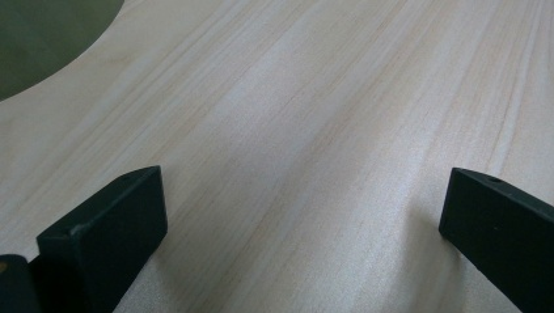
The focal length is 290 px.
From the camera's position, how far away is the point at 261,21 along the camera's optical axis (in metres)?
0.14

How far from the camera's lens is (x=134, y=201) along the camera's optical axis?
7.0cm

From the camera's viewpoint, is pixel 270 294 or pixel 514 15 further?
pixel 514 15

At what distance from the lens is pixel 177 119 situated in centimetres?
11.6

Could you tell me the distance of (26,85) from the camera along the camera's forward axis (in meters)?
0.12

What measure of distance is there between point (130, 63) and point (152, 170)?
0.08 metres

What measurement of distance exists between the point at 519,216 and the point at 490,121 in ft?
0.23

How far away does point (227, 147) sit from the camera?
4.34 inches

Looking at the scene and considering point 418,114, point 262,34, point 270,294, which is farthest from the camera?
point 262,34

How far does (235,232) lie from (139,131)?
57 mm

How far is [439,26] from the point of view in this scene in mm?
142

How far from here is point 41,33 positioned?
0.12 meters

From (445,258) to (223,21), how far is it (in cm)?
14.0

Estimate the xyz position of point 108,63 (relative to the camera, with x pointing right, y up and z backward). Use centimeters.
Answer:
(-7.8, 4.3, -13.0)

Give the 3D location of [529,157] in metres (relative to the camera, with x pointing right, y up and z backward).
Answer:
(0.098, -0.001, -0.109)

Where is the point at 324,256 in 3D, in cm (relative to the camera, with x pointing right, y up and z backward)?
(1.5, -3.2, -9.2)

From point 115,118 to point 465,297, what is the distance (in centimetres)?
14.1

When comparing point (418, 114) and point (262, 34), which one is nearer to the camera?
point (418, 114)

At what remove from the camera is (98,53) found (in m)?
0.13

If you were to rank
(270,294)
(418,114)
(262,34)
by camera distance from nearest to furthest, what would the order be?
(270,294)
(418,114)
(262,34)

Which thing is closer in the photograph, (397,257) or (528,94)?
(397,257)

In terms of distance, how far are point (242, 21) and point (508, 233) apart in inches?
5.33

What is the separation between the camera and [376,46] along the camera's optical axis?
13.5 cm
